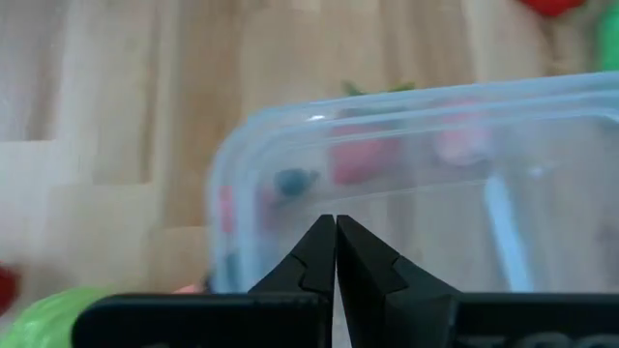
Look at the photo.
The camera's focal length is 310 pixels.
[request] gripper pushed 2.2 centimeters where it points... still short of the tupperware @ (406, 165)? True or false?
[reply] true
[request] With depth held fixed, what translation aligns the gripper with the tupperware @ (406, 165)?
[reply] right by 3.7 centimeters; up by 0.7 centimeters
